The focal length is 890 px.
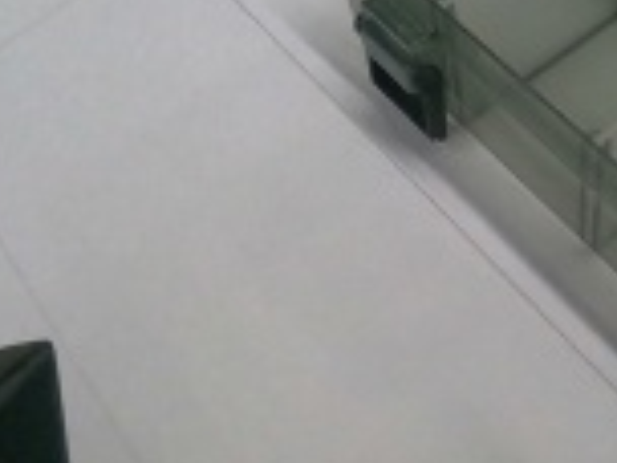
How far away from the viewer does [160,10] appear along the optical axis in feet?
0.897

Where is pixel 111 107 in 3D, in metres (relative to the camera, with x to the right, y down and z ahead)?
(-0.053, -0.033, 0.258)

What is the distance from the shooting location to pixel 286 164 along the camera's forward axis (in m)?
0.233

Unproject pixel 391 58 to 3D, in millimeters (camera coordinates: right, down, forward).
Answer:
(20, -39, 208)

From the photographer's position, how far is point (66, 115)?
0.854 ft

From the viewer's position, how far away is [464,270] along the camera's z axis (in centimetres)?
20.5

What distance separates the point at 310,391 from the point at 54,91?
123 mm

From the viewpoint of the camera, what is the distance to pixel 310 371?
201 millimetres

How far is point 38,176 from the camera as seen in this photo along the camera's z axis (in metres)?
0.251

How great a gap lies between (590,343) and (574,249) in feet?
0.078

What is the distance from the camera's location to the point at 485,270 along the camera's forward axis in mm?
204

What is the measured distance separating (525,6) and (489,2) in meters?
0.013

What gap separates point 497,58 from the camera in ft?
0.590

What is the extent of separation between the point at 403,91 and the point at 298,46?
47 mm

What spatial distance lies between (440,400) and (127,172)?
10.7 centimetres

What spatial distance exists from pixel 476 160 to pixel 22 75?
5.40 inches

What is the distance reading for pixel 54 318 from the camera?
0.742ft

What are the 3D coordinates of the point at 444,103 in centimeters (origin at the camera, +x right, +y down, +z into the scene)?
(3.3, -3.0, 21.0)

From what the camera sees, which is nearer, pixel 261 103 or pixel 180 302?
pixel 180 302
